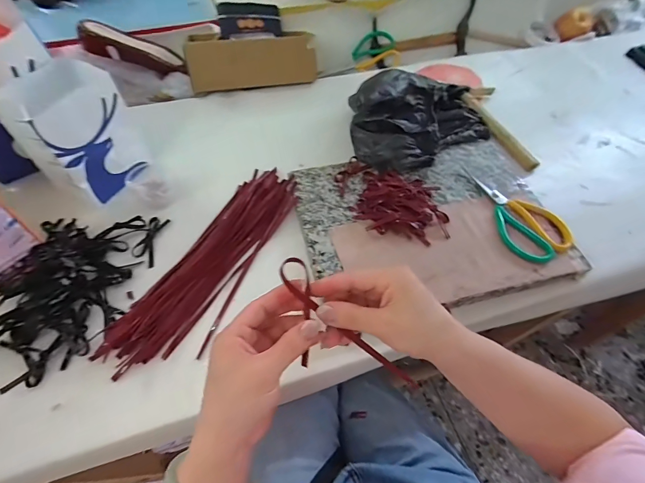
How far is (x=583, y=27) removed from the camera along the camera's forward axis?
87.5 centimetres

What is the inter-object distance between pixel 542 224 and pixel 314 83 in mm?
513

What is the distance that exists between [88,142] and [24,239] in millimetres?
158

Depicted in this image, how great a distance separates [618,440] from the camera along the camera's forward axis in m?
0.304

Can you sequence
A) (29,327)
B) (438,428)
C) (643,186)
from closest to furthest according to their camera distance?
(29,327), (643,186), (438,428)

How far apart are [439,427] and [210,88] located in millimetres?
1088

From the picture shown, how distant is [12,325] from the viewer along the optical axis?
40.4cm

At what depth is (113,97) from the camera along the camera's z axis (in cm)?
48.5

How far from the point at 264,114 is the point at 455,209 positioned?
41.1 cm

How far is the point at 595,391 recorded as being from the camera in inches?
44.35

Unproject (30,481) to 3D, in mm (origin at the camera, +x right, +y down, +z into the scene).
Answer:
(-356, 293, 414)

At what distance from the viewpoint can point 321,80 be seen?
724 mm

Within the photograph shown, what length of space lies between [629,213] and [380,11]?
0.732 m

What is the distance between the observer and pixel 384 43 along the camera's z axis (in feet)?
2.707

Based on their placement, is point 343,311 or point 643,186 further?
point 643,186

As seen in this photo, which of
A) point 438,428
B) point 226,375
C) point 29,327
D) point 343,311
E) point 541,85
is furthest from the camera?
point 438,428

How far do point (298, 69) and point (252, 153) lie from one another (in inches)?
8.06

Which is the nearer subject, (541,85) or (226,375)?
(226,375)

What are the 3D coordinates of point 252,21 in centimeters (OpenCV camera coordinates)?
(-15.3, -47.9, 73.9)

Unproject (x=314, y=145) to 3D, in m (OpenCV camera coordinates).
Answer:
(-0.016, -0.191, 0.673)

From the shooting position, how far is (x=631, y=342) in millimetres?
1218

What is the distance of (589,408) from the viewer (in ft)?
1.050

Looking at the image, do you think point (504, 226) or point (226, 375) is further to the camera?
point (504, 226)
